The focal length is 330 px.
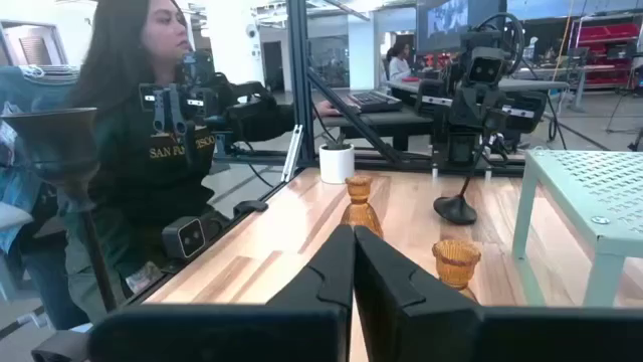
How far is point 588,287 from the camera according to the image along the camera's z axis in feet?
0.694

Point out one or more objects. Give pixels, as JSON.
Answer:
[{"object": "person", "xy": [141, 151]}]

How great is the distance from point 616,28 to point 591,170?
5.185 metres

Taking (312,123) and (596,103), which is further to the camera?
(596,103)

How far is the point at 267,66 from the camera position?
340.2 cm

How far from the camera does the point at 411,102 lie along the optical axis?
1.198 meters

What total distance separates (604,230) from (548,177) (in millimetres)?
100

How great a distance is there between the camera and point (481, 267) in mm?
399

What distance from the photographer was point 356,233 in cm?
9.9

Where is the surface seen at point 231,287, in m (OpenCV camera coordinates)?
(-0.107, 0.123, 0.390)

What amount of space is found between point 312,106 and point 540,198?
0.499 m

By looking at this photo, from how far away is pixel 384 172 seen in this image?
75.1 centimetres

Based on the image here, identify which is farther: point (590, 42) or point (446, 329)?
point (590, 42)

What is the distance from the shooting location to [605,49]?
3979 millimetres

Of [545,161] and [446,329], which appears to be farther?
[545,161]

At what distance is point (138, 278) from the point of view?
1.406ft

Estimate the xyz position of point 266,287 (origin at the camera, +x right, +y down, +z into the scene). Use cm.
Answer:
(-6.5, 12.2, 38.7)

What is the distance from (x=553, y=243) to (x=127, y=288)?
0.563 m
